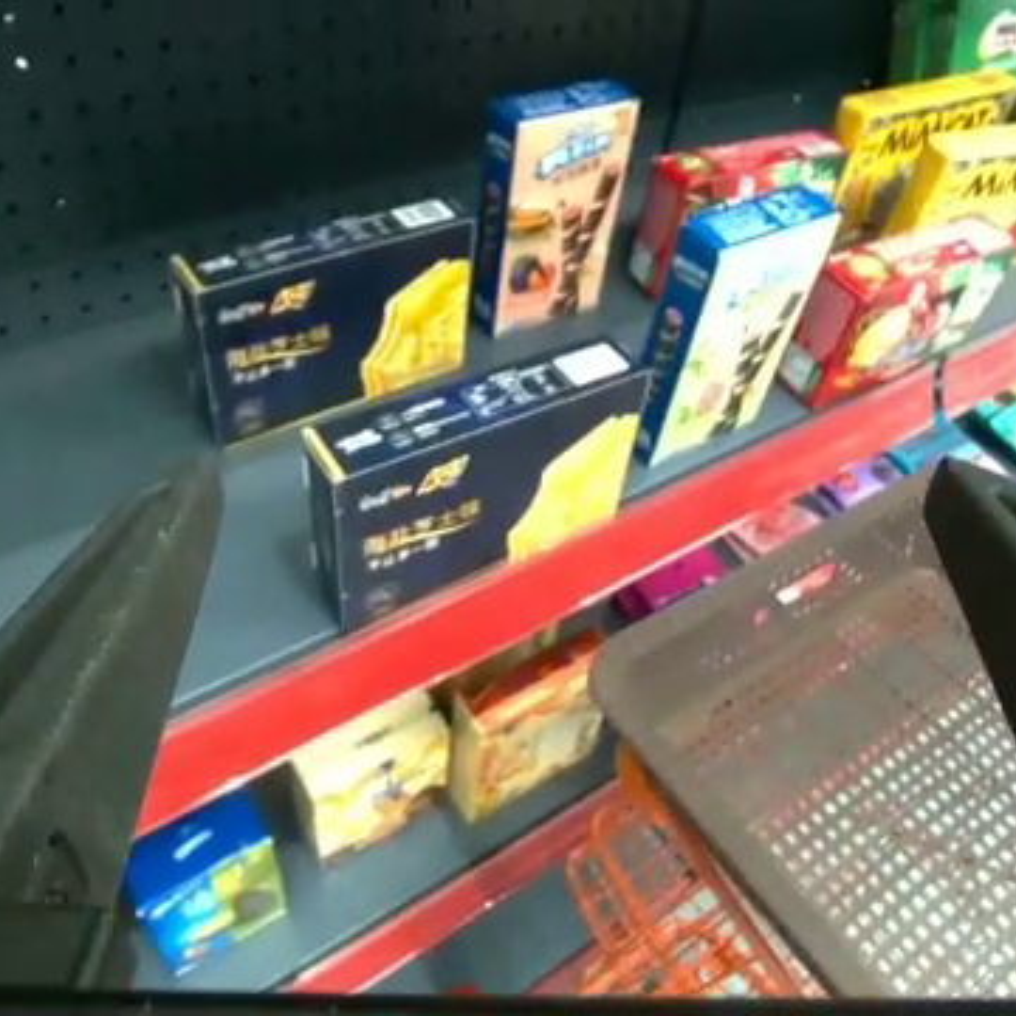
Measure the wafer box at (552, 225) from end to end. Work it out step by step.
True size: about 15.8 cm
Opposite edges: (544, 319), (566, 88)
Size in pixels = sqrt((566 - 544)^2 + (319 - 88)^2) = 232 px
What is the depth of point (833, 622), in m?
0.694
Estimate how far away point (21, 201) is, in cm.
53.9
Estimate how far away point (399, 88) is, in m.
0.632
